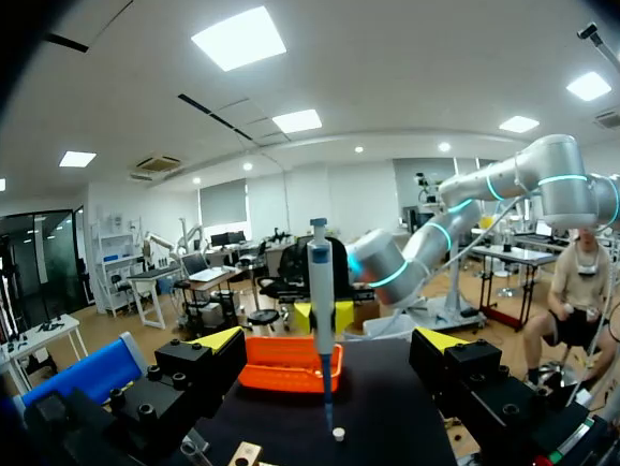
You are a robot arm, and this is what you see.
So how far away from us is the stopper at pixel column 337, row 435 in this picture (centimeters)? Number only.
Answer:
29.7
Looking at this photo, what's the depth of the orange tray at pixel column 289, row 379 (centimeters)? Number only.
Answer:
46.3
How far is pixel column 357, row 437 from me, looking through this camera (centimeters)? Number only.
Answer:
30.2
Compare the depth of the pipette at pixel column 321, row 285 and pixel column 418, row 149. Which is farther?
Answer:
pixel column 418, row 149
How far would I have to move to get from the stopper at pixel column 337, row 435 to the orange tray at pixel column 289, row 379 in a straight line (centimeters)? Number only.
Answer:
19.5
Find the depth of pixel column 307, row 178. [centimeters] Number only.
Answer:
532.4
